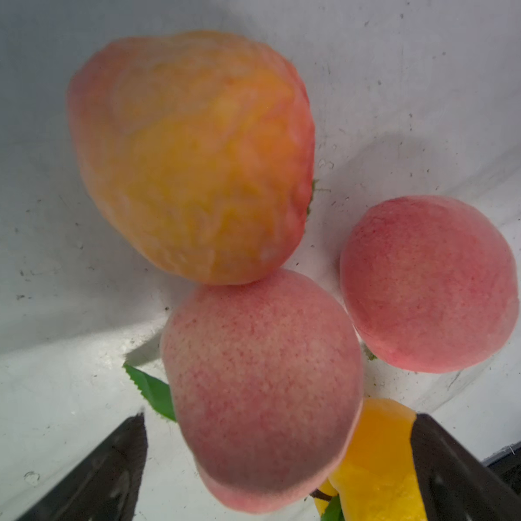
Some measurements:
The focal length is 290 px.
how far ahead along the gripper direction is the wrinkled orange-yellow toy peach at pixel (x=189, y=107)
9 millimetres
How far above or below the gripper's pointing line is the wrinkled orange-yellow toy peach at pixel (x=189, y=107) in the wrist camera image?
Up 87 millimetres
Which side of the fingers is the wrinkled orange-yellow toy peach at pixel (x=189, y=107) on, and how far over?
Left 18 millimetres
